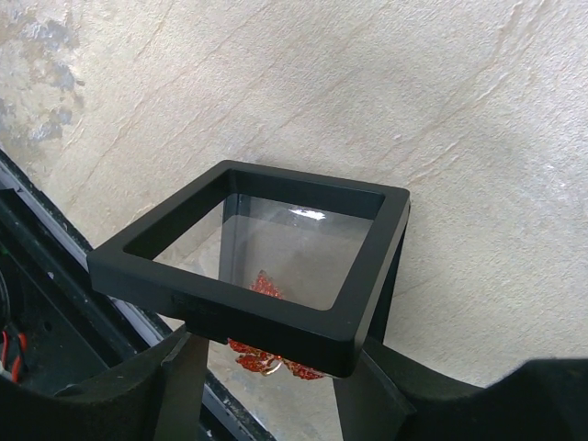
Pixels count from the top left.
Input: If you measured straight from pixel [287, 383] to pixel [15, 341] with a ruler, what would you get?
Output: about 0.167 m
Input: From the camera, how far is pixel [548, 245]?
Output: about 0.129 m
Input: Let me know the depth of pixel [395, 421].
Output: about 0.068 m
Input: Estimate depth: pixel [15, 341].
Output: about 0.222 m
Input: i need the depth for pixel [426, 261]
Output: about 0.143 m
